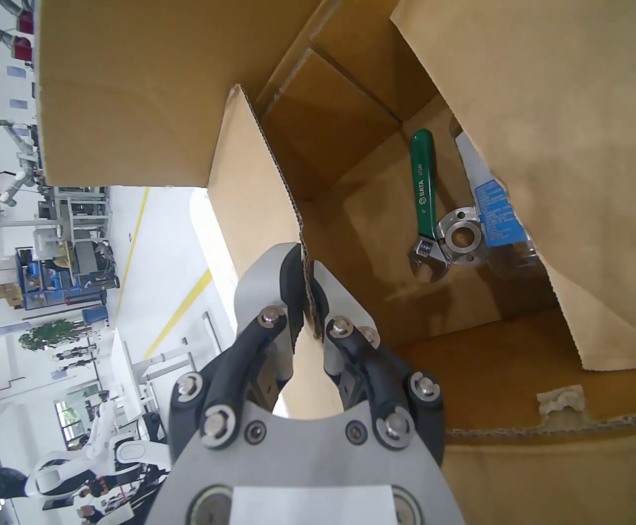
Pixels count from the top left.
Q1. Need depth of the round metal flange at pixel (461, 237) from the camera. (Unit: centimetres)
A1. 23.2 cm

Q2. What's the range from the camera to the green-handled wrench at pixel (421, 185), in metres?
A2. 0.245 m

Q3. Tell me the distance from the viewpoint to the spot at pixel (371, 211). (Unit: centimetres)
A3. 29.2 cm

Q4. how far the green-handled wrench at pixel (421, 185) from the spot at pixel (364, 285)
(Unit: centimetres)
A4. 13.7 cm

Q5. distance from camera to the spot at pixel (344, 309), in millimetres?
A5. 100 mm

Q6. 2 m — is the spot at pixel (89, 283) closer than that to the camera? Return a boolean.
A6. False

